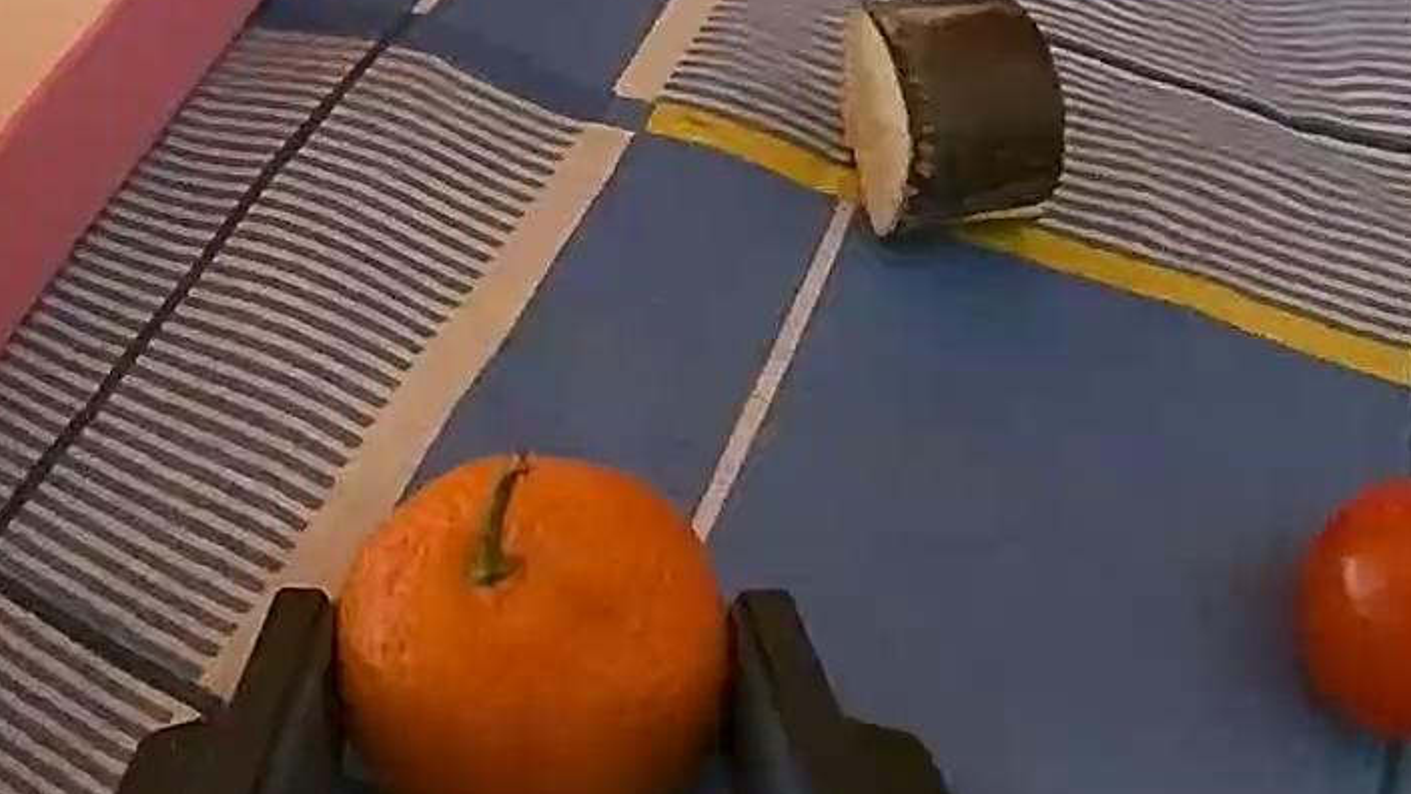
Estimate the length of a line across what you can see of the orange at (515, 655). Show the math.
True size ≈ 3.5 cm
Endpoints: (339, 655), (728, 655)
Apparent size = 728 − 339 = 389 px
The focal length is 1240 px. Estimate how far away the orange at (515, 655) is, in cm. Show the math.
Distance from the camera = focal length × true size / apparent size = 1240 × 3.5 / 389 = 11.2 cm
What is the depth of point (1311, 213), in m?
0.164
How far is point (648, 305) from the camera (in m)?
0.164
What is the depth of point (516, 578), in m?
0.105
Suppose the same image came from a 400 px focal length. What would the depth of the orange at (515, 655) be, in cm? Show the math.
Distance from the camera = focal length × true size / apparent size = 400 × 3.5 / 389 = 3.6 cm
